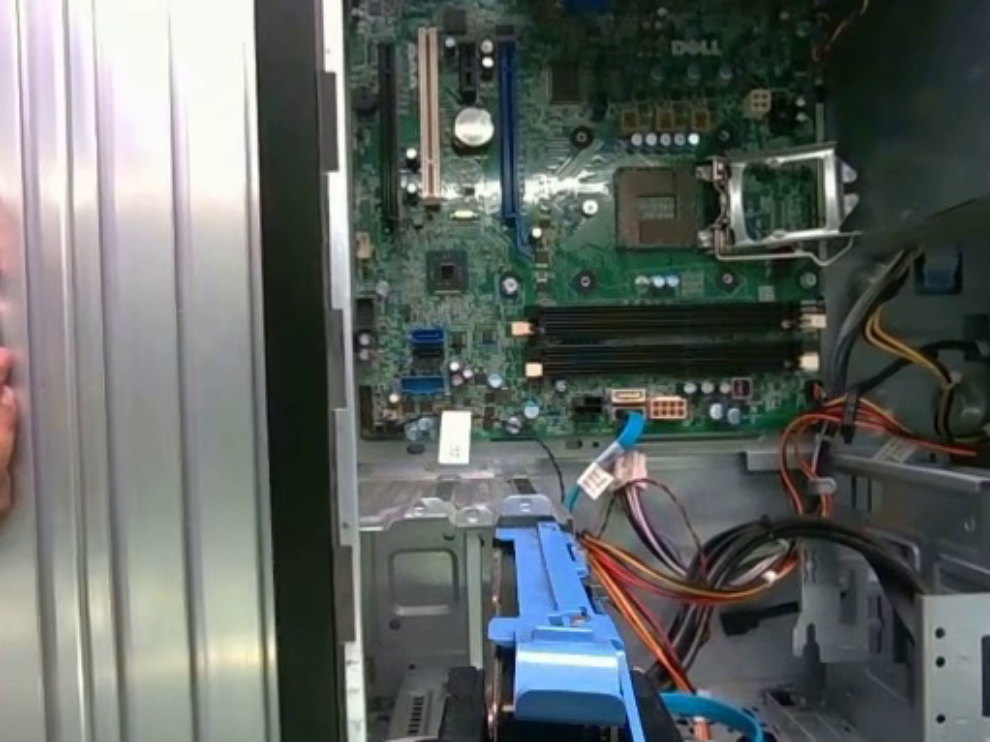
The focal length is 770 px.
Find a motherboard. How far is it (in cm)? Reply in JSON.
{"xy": [617, 225], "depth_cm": 39.6}
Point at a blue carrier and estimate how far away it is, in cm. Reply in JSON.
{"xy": [558, 679], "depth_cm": 12.1}
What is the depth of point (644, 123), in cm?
39.6
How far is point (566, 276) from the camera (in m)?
0.397
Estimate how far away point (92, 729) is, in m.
0.414
